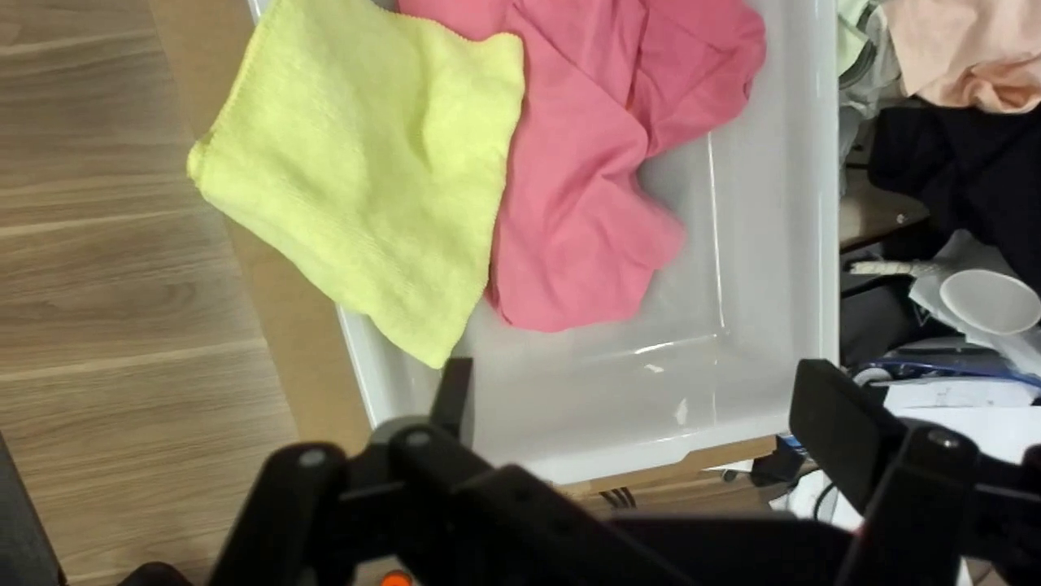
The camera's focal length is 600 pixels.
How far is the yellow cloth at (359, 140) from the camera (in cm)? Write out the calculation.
Actual size ≈ 14.1 cm
Endpoints: (238, 75), (495, 213)
Apparent size = √((495 − 238)² + (213 − 75)²) = 292 px
Distance from the camera = focal length × actual size ÷ apparent size = 600 × 14.1 ÷ 292 = 29.0 cm
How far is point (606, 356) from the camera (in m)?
0.434
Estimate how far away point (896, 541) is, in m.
0.081
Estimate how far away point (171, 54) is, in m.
0.357
